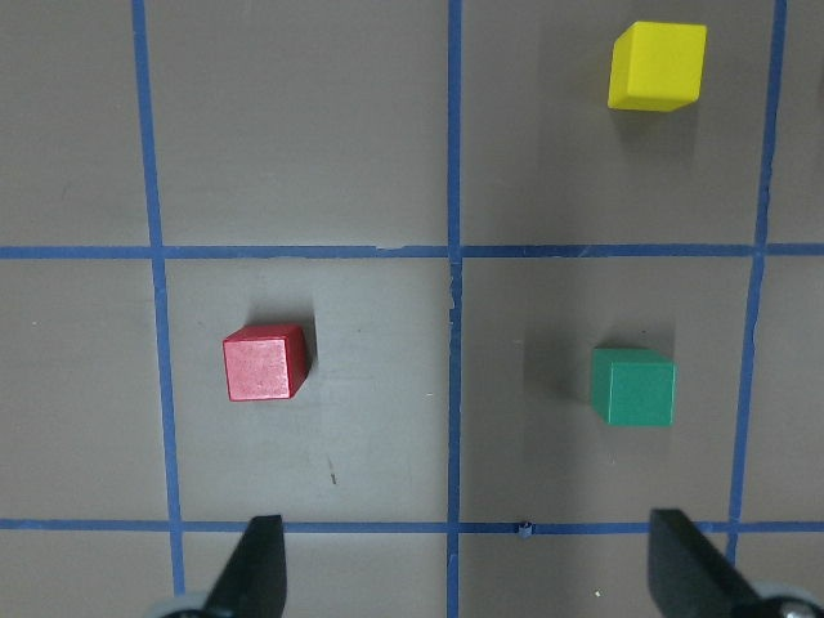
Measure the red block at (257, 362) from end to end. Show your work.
Real size ≈ 6.3 cm
Opposite edges: (225, 364), (305, 360)
Apparent size = sqrt((305 - 225)^2 + (364 - 360)^2) = 80 px
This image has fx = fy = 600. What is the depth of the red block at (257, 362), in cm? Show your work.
Distance = focal length * real size / apparent size = 600 * 6.3 / 80 = 47.2 cm
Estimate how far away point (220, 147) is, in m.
0.460
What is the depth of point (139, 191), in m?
0.468
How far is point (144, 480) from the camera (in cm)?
51.8
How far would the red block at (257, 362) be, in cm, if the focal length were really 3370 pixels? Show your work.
Distance = focal length * real size / apparent size = 3370 * 6.3 / 80 = 265.4 cm
